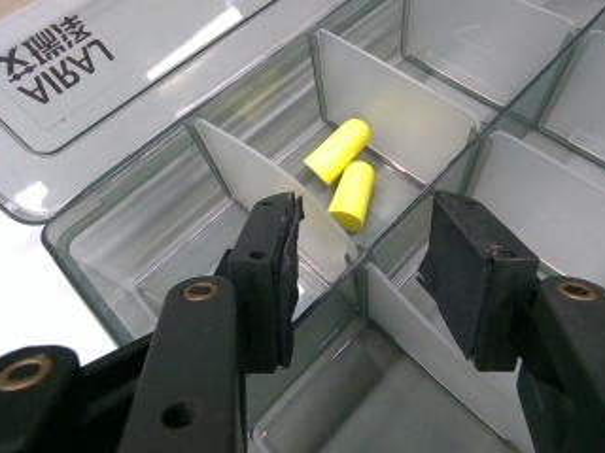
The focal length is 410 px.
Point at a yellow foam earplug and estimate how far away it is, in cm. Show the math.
Pixel: (343, 146)
Edges: (316, 174), (365, 124)
Size in pixels = sqrt((365 - 316)^2 + (174 - 124)^2) = 70 px
True size ≈ 2.5 cm
Depth = focal length * true size / size in pixels = 410 * 2.5 / 70 = 14.6 cm
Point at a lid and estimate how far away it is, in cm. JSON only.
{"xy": [70, 76], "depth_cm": 19.3}
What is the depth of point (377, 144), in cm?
14.8
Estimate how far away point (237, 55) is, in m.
0.188
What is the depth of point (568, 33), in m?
0.122
